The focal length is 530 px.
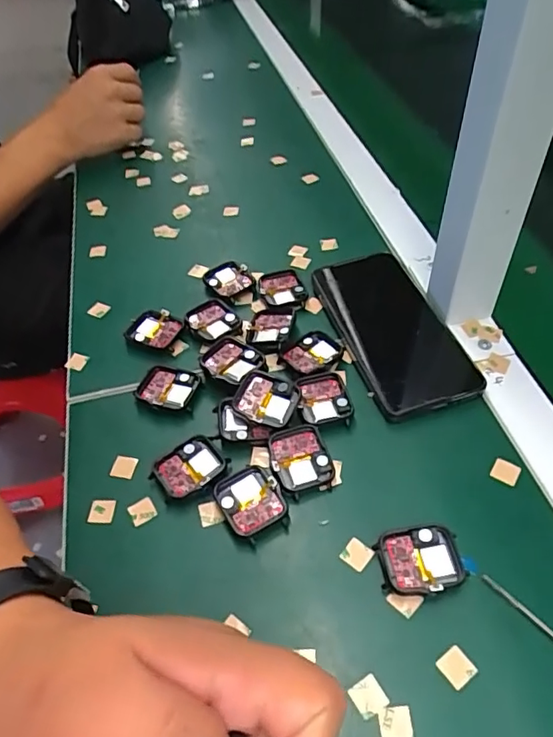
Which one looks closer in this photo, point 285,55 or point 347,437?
point 347,437

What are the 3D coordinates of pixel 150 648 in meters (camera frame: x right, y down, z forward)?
(-0.040, 0.089, 0.170)

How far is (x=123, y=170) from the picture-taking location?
63.7cm

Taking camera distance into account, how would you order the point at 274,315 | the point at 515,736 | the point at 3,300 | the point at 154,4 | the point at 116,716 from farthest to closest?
the point at 154,4, the point at 3,300, the point at 274,315, the point at 515,736, the point at 116,716

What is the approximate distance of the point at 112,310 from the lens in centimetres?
47.0

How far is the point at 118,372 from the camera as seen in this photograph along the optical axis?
1.378 feet

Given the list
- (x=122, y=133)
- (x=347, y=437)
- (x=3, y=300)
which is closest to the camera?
(x=347, y=437)

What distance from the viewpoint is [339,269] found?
473 millimetres

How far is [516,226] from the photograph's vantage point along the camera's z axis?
1.206ft

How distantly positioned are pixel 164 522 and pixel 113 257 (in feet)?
0.97

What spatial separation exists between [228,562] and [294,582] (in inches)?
1.64

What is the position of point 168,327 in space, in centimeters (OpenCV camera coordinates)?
(-8.9, -3.4, 44.0)

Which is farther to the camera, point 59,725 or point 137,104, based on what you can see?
point 137,104

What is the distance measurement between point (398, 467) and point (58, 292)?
2.026 feet

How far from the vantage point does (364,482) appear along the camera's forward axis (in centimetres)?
34.7

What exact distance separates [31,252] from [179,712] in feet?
2.49

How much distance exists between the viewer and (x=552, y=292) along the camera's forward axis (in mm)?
495

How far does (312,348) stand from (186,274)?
0.16 metres

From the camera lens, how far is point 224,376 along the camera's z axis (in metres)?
0.39

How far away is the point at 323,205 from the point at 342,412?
0.31 meters

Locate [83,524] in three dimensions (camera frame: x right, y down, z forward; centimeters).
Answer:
(-12.3, 10.0, 34.0)

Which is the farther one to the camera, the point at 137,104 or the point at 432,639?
the point at 137,104

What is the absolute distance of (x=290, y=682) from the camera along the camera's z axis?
0.18 meters
